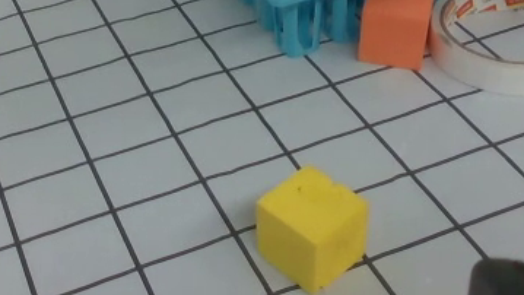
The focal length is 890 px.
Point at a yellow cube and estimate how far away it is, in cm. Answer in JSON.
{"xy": [313, 227], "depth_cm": 37.4}
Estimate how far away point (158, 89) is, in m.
0.51
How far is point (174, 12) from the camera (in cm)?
57.7
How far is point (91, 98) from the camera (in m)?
0.51
